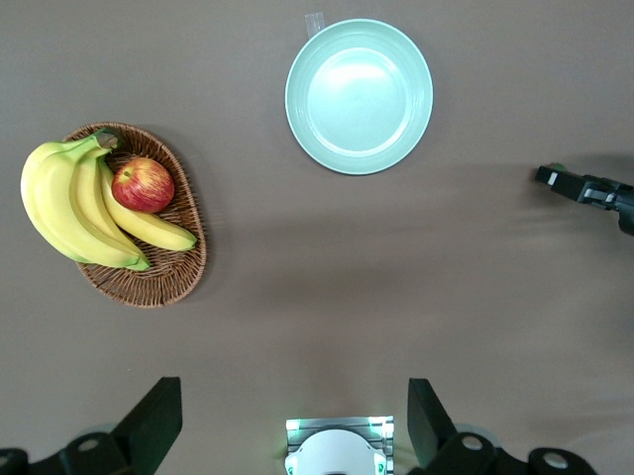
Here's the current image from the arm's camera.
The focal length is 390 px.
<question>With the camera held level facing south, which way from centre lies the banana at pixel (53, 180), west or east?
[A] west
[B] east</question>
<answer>[B]</answer>
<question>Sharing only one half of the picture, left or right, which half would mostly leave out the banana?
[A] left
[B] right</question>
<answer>[B]</answer>
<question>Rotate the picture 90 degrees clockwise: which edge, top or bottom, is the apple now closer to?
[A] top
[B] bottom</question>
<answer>[A]</answer>
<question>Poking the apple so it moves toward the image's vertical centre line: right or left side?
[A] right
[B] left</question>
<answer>[B]</answer>
